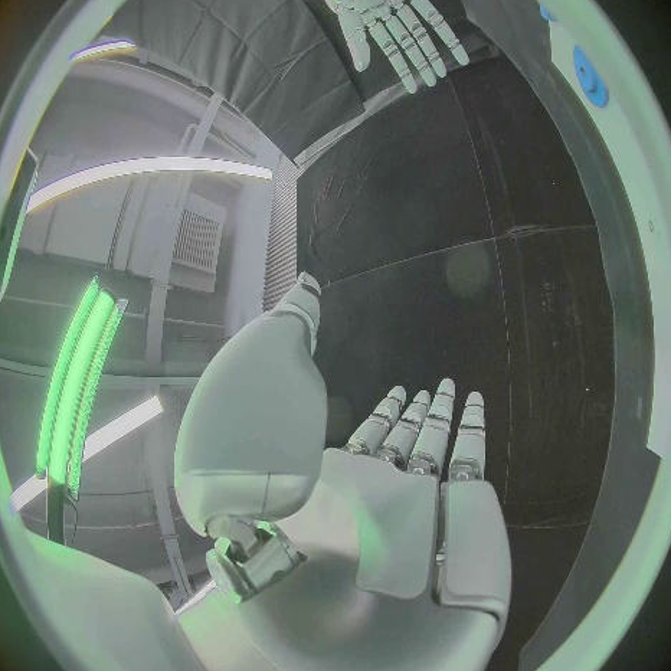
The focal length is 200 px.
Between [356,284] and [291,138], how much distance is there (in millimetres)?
963

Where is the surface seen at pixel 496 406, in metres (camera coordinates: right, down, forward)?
(0.470, 0.165, 0.444)

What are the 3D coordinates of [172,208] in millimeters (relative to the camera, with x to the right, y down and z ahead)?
(-1489, -937, 1282)

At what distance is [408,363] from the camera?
0.67 meters

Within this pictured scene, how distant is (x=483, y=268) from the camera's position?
49.8 centimetres

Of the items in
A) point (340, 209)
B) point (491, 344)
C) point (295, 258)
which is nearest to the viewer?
point (491, 344)

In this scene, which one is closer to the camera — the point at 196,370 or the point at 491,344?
the point at 491,344

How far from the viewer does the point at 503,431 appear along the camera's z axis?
0.41 m

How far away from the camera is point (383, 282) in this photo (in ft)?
2.53

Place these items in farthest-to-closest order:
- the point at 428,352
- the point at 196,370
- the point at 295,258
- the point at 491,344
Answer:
the point at 196,370 → the point at 295,258 → the point at 428,352 → the point at 491,344

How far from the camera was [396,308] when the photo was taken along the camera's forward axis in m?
0.72

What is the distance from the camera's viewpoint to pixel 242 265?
72.90 inches

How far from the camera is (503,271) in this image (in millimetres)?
450

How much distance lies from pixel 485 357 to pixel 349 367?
55.5cm

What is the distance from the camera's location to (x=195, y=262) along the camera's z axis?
1.64 metres

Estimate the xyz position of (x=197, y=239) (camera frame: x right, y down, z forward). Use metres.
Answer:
(-1.404, -0.789, 1.631)

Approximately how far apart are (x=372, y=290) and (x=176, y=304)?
5.961ft

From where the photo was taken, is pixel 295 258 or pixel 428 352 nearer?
pixel 428 352

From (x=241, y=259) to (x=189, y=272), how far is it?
0.55 m

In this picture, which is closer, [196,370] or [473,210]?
[473,210]

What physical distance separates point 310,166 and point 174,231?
1.31 m

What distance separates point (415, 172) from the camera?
0.68m

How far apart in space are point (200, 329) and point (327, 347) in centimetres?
152.2
